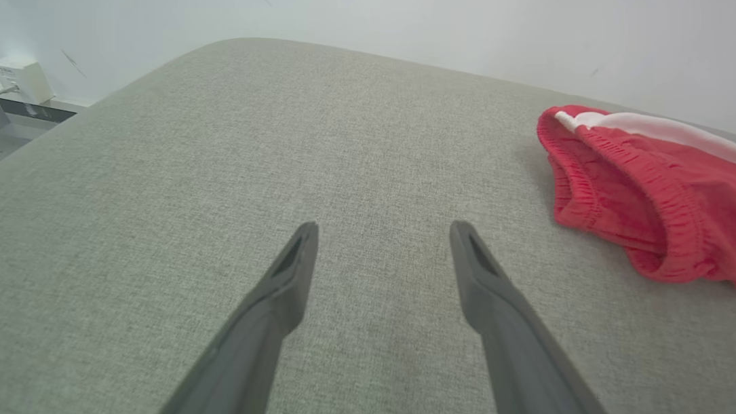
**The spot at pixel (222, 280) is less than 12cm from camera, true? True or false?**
False.

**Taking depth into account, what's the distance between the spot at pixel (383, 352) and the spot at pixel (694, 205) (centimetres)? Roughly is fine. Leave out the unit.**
18

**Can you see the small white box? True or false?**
True.

